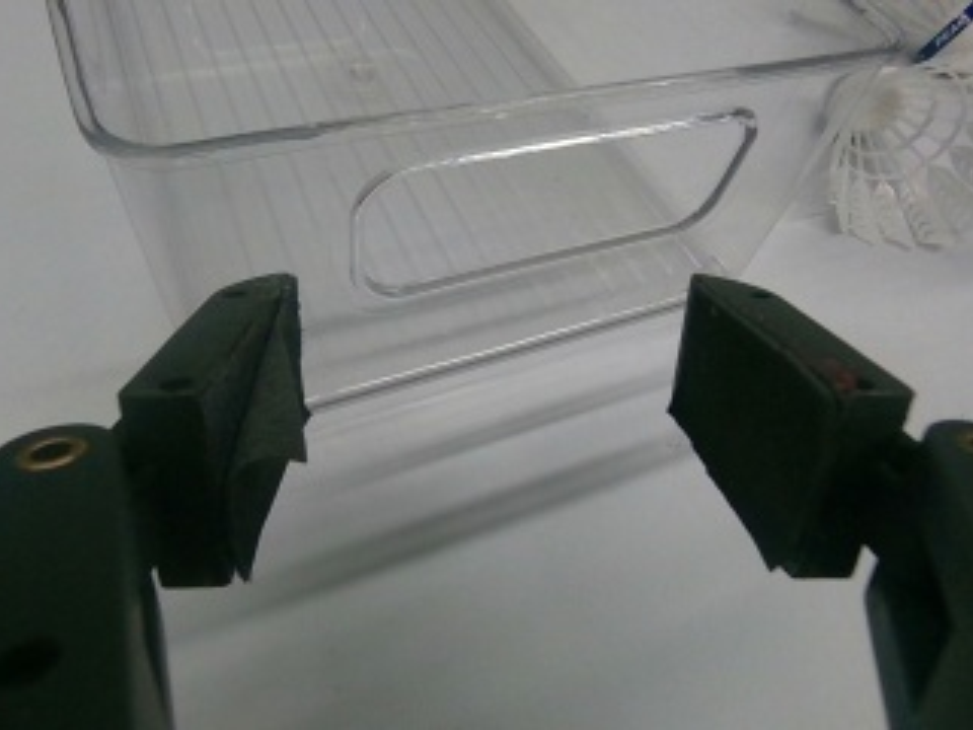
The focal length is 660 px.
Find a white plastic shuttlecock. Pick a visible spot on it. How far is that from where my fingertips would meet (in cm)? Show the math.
Where the fingertips would meet: pixel (488, 337), depth: about 10.8 cm
White plastic shuttlecock: pixel (959, 123), depth: about 21.9 cm
Forward = object depth - fingertip depth = 21.9 - 10.8 = 11.1 cm
Right of the fingertips: about 16.3 cm
Down from the fingertips: about -7.7 cm
Total distance = sqrt(forward^2 + right^2 + down^2) = sqrt(11.1^2 + 16.3^2 + (-7.7)^2) = 21.2 cm
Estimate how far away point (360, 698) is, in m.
0.13
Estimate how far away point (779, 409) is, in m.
0.09
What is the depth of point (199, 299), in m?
0.10
